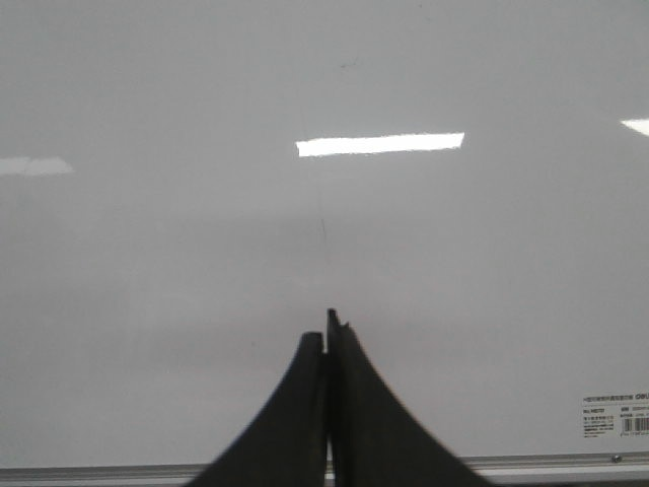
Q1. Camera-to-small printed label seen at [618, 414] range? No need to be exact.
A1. 29cm

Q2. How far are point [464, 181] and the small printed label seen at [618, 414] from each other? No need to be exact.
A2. 16cm

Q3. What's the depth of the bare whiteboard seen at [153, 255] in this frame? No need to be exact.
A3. 31cm

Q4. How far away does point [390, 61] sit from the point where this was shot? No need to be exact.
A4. 30cm

